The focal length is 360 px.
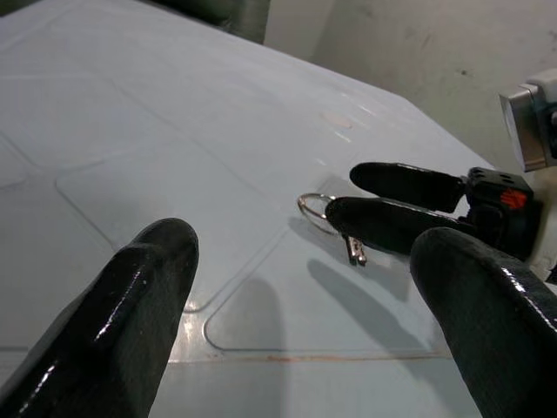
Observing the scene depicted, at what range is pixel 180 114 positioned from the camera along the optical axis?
0.311 metres

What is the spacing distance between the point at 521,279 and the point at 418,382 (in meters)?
0.114

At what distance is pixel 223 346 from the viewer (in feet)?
0.453

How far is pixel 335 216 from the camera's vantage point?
0.211 meters

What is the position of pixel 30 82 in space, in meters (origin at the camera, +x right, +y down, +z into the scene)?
(-0.187, -0.093, 0.256)

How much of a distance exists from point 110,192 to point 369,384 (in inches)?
6.33

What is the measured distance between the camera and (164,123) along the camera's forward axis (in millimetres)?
284

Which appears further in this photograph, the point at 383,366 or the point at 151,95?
the point at 151,95

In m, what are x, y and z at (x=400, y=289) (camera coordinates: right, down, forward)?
(0.072, 0.050, 0.216)

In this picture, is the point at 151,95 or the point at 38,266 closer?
the point at 38,266

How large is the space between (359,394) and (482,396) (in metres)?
0.081

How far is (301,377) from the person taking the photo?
0.140 m

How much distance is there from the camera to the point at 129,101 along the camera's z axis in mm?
293

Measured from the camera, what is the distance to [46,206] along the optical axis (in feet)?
0.535

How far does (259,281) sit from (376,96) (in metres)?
0.700

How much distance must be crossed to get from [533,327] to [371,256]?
17.3 cm

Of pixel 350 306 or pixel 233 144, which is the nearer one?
pixel 350 306

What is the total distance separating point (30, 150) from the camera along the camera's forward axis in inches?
7.57

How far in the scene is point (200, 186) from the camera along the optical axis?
22.8 centimetres

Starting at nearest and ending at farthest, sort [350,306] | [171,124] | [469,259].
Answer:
[469,259], [350,306], [171,124]

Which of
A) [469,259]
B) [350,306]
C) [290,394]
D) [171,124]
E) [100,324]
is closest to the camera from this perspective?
[100,324]

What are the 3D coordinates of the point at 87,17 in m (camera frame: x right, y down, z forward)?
(-0.258, -0.250, 0.454)

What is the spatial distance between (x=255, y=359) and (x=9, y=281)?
0.096 metres
